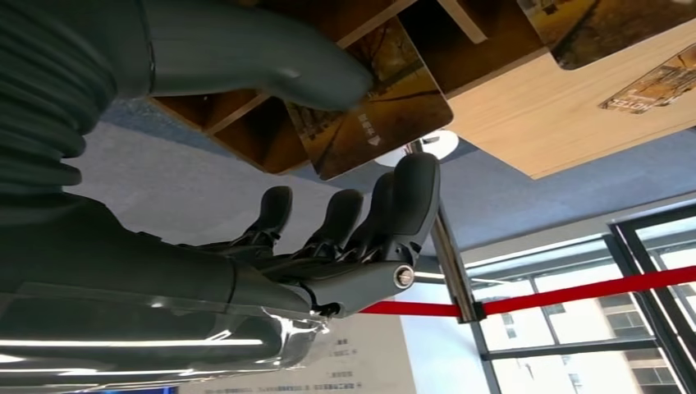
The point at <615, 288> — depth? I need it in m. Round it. about 1.08 metres
